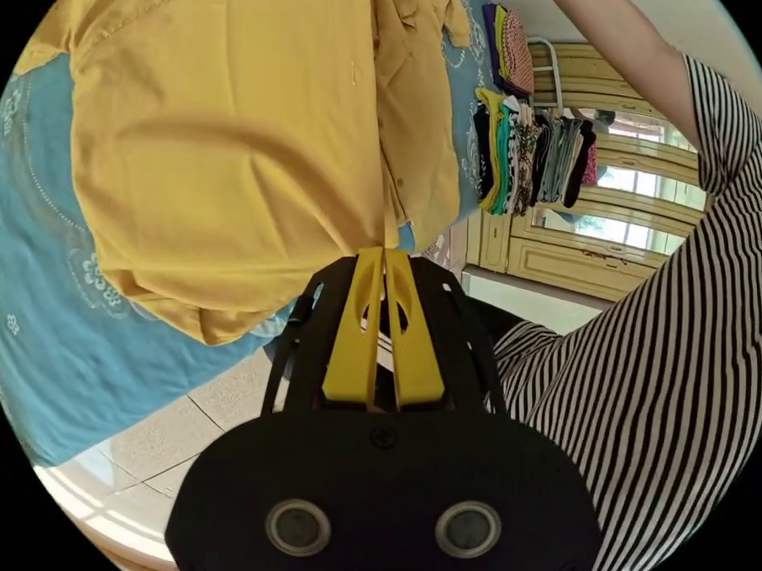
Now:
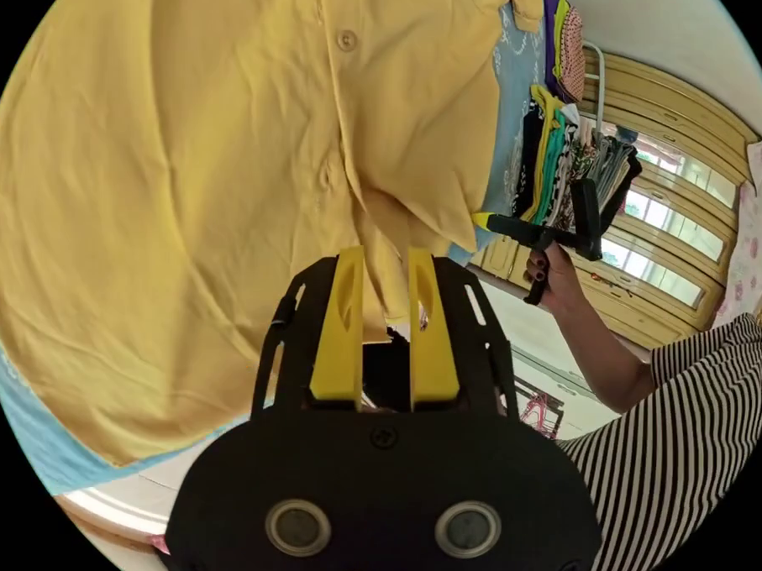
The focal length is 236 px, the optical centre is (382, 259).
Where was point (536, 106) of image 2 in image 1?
[482, 104]
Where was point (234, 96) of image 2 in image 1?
[271, 124]
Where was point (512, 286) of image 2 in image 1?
[511, 278]
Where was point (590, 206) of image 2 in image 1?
moved
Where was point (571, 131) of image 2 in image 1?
[514, 117]
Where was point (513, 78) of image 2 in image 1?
[455, 86]
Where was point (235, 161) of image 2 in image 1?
[274, 158]
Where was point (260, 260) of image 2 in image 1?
[288, 216]
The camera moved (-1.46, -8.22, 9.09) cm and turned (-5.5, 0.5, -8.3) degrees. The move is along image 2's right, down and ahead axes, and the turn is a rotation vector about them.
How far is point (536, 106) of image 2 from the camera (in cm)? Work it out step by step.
Same point in image 1: (482, 104)
Lens distortion: too large to triangulate
Depth ~ 37.9 cm
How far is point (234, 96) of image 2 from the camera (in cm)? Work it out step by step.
Same point in image 1: (271, 124)
Lens distortion: too large to triangulate
Depth ~ 8.7 cm
